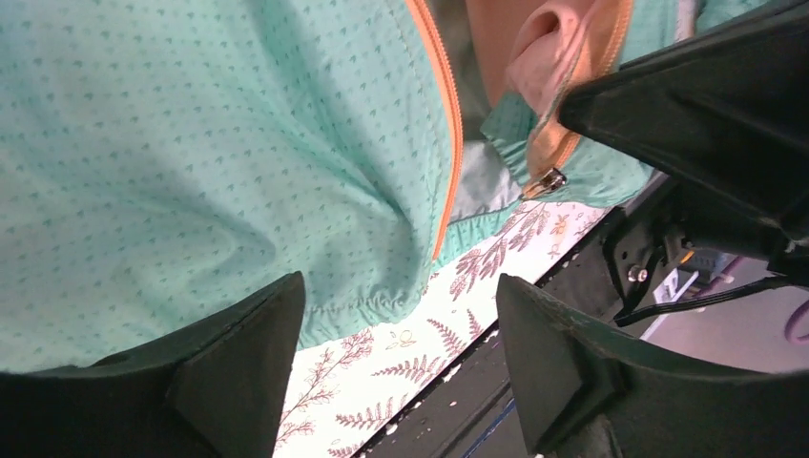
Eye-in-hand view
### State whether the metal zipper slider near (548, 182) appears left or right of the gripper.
right

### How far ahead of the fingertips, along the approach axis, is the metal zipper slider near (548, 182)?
~4.8 centimeters

